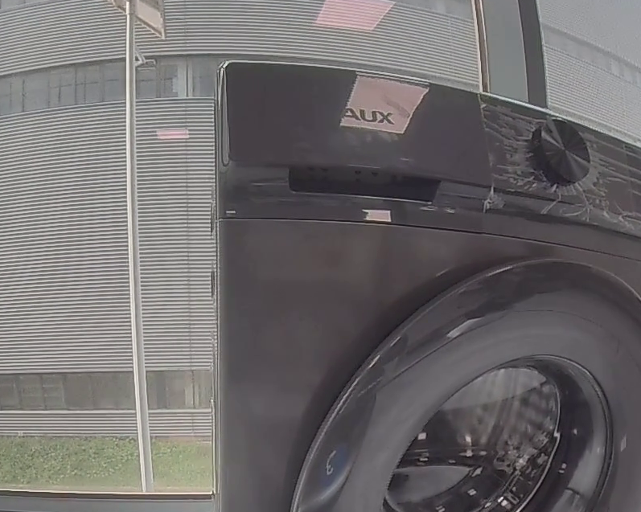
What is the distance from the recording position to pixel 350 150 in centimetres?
32.3

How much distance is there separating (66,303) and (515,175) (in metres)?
0.906

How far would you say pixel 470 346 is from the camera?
371mm

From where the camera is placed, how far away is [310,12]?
991mm

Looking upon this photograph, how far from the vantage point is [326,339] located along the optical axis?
12.98 inches

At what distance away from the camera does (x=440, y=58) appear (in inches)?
42.49

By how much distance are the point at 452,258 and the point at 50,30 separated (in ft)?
3.344

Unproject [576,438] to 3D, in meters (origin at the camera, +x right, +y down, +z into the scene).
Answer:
(0.319, 0.192, 0.451)

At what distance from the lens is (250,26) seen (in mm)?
955

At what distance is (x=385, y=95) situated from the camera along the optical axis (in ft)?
1.121

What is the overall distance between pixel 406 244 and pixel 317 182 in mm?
84

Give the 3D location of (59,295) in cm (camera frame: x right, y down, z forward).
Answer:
(-59.6, 6.3, 84.9)

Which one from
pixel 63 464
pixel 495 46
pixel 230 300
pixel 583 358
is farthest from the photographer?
pixel 495 46

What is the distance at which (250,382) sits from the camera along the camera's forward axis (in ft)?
1.036

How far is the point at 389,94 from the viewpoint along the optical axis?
13.50 inches

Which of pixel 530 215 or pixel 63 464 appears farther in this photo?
pixel 63 464

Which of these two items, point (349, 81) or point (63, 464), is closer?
point (349, 81)

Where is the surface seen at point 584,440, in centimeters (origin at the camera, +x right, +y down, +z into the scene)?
(32.3, 19.0, 44.0)

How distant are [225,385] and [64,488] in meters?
0.924

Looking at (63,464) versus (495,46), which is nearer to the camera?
(63,464)

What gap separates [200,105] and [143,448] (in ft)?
2.725

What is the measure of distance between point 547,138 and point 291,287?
10.53 inches

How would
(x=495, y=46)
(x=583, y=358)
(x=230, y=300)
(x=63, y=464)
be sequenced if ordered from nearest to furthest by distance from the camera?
(x=230, y=300) < (x=583, y=358) < (x=63, y=464) < (x=495, y=46)
